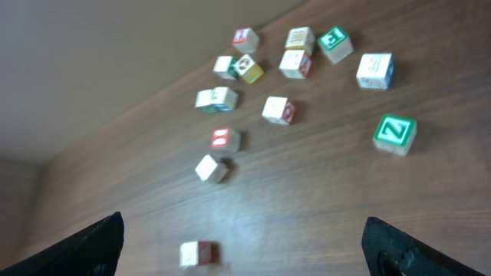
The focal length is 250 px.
Give me the depth of the pale cube at (x=278, y=111).
approximately 336 mm
how wide would u say the plain engraved cube at (x=376, y=69) is
approximately 41 mm
Distance of the plain engraved cube at (x=376, y=69) from the lens?
approximately 279 mm
